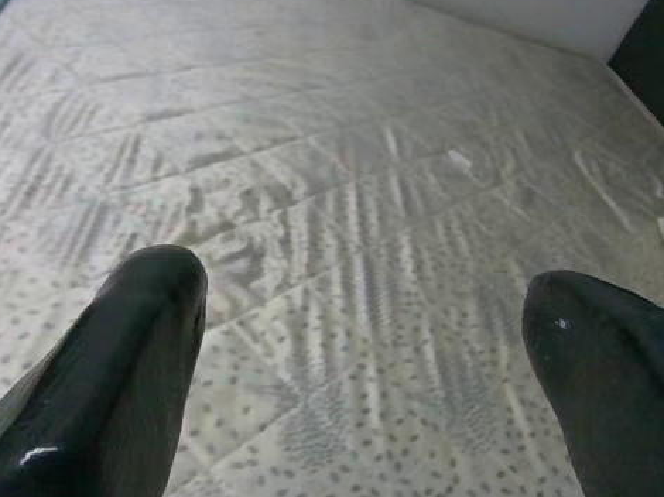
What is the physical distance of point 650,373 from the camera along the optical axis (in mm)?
69

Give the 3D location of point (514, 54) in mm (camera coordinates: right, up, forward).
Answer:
(405, 429, 1271)

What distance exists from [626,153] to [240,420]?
3.105 ft

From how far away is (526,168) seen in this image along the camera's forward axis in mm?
900

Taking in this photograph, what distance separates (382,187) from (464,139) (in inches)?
9.66

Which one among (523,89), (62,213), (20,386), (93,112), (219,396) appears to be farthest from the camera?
(523,89)

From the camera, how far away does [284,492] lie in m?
0.41

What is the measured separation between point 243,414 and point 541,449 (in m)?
0.27

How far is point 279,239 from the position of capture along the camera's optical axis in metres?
0.59

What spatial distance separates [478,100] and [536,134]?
117 mm

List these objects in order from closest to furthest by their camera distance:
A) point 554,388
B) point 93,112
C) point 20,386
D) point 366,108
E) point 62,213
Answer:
1. point 20,386
2. point 554,388
3. point 62,213
4. point 93,112
5. point 366,108

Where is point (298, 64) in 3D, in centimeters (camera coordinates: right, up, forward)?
(-5.2, 28.6, 89.6)

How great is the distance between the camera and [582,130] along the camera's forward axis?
1.09 m

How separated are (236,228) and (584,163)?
2.221 ft

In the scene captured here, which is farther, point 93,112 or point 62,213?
point 93,112

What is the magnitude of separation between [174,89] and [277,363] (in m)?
0.42

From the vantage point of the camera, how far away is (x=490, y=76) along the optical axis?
3.697 feet

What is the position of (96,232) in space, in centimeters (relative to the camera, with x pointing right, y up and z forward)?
(-21.4, 1.4, 52.3)

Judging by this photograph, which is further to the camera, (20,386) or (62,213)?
(62,213)

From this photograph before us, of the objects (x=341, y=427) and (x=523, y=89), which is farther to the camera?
(x=523, y=89)

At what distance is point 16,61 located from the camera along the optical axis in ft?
2.18

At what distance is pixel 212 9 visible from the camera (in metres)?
0.94

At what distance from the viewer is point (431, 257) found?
2.146 ft
